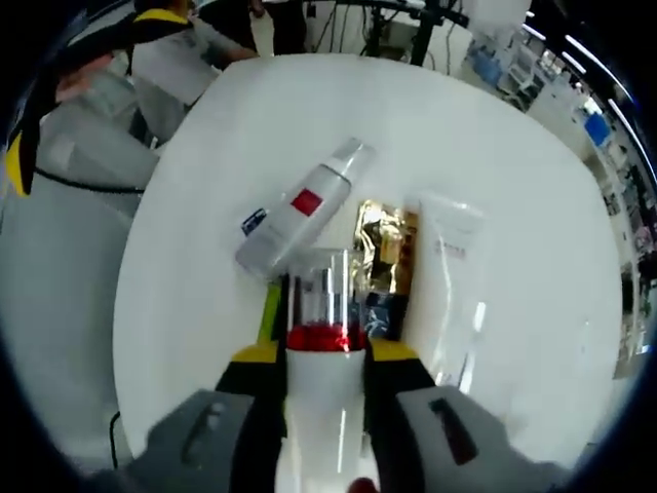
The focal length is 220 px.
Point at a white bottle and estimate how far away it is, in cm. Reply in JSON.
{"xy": [295, 223], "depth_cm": 12.1}
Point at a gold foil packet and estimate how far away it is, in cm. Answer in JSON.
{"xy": [386, 230], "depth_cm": 15.0}
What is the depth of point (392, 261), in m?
0.14
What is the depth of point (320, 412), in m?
0.07
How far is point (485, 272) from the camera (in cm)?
14.1
